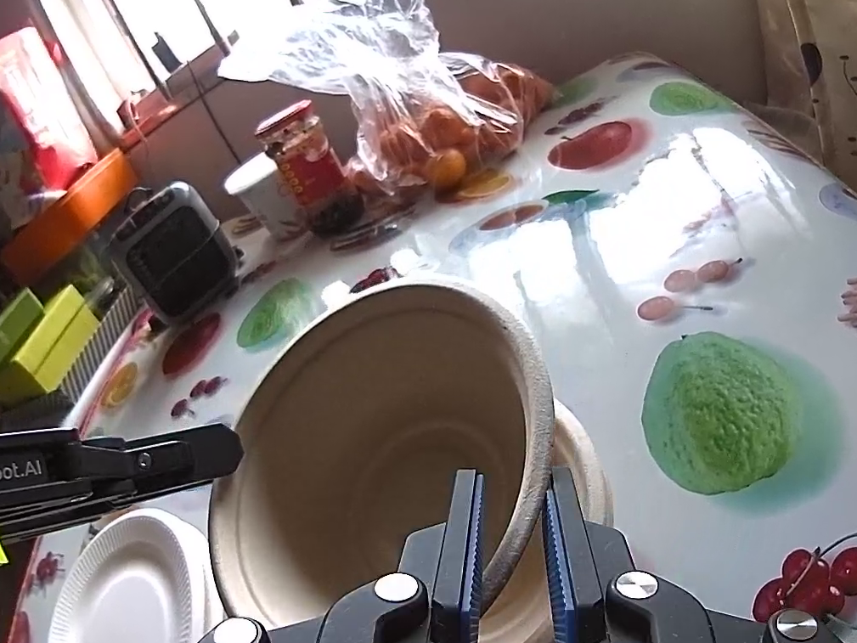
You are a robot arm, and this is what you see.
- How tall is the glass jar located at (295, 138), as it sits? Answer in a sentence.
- I'd say 0.142 m.
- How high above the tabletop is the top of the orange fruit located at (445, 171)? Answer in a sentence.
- Its top is 0.035 m up.
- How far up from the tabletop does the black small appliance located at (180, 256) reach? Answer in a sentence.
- It's 0.144 m tall.
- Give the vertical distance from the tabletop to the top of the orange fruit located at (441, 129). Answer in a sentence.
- It reaches 0.069 m.
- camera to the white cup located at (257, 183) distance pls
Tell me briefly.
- 0.496 m.
